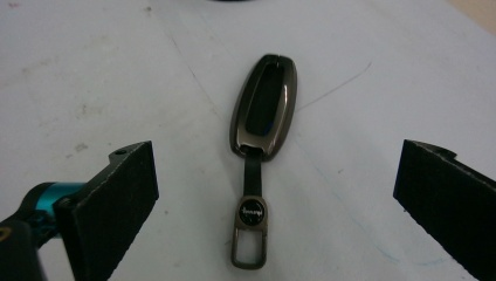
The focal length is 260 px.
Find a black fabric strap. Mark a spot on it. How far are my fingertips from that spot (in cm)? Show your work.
Where the fingertips would meet: pixel (267, 155), depth ≈ 11.2 cm
Black fabric strap: pixel (252, 190), depth ≈ 16.2 cm
Ahead = object depth - fingertip depth = 16.2 - 11.2 = 5.0 cm
Right of the fingertips ≈ -0.6 cm
Down from the fingertips ≈ 2.5 cm
Straight-line distance = sqrt(ahead^2 + right^2 + down^2) = sqrt(5.0^2 + (-0.6)^2 + 2.5^2) = 5.6 cm
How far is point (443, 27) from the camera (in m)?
0.225
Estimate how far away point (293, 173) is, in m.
0.173
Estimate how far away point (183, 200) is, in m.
0.167
